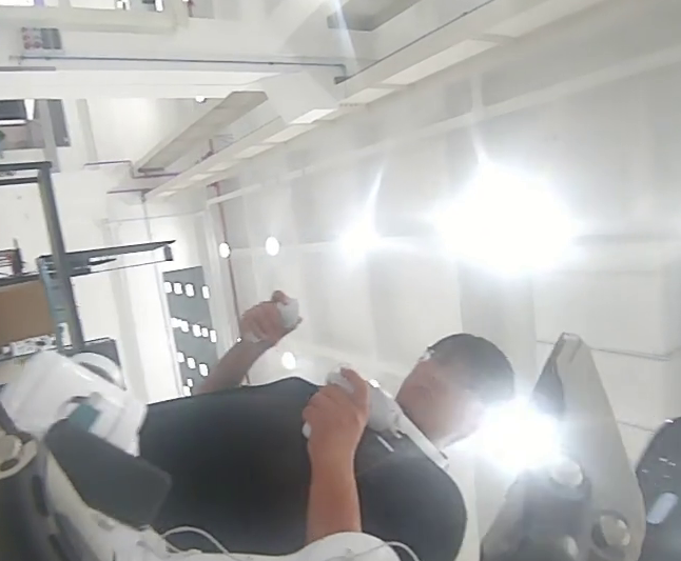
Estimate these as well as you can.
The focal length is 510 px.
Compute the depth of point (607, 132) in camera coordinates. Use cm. That's 522.4 centimetres.
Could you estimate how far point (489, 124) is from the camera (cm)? Around 611.5 centimetres.
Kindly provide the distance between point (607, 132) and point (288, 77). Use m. Approximately 3.916 metres.
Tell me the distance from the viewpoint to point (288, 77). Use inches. That's 270.4 inches.
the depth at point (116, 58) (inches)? About 231.3 inches from the camera.
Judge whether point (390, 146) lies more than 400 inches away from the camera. no
